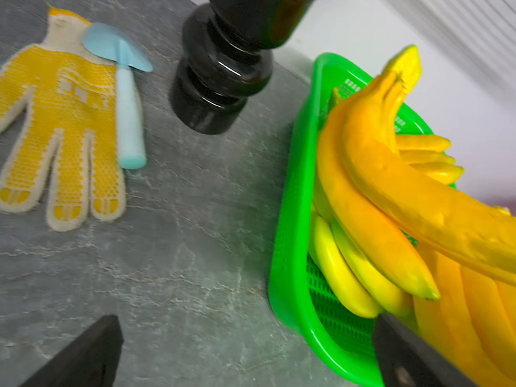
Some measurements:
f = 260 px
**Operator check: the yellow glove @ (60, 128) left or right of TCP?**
It's left for the yellow glove @ (60, 128).

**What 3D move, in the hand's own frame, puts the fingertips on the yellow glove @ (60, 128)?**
Move the gripper 16.9 cm left, 2.2 cm up and 17.6 cm forward.

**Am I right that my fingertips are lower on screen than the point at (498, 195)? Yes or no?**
Yes.

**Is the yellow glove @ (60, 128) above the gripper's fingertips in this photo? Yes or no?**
Yes.

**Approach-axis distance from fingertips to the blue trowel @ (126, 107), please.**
Roughly 19.8 cm ahead of the tips.

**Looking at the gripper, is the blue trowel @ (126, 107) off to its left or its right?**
Going by the photo, left.

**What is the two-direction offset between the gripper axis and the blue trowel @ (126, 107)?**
To center the blue trowel @ (126, 107) on the tool axis, the gripper moves 11.3 cm left and 3.5 cm up.

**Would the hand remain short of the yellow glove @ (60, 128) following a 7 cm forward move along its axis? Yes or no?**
yes

